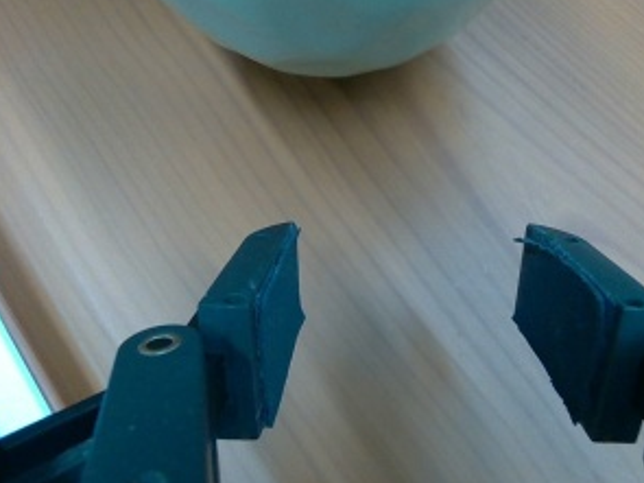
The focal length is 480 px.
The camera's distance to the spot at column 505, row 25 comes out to 0.170 m.
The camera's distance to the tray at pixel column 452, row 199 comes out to 0.146 m.
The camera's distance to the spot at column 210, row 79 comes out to 0.163 m.
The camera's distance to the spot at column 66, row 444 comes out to 0.067 m.
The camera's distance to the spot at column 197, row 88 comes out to 0.162 m.
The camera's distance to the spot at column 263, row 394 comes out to 0.078 m.
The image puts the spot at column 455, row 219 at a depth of 0.144 m.
